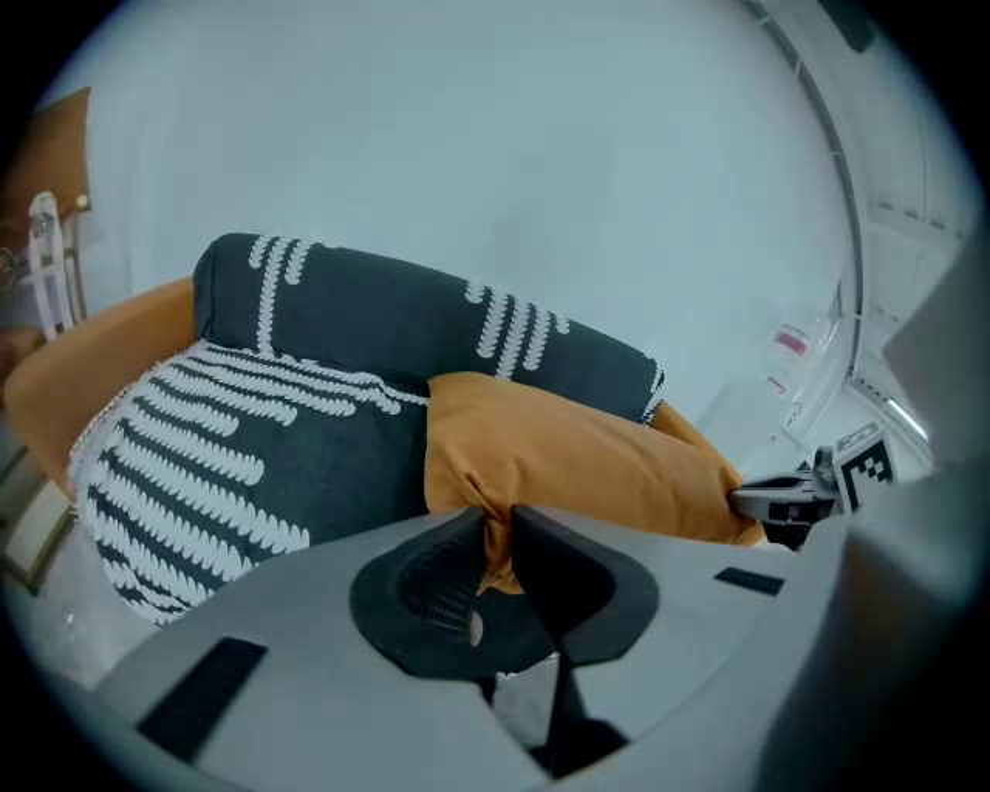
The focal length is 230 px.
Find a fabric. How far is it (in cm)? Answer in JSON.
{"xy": [407, 322], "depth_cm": 54.6}
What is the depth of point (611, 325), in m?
0.718
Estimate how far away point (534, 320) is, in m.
0.619
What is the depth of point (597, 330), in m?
0.719
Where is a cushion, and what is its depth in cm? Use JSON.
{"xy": [317, 452], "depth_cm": 32.1}
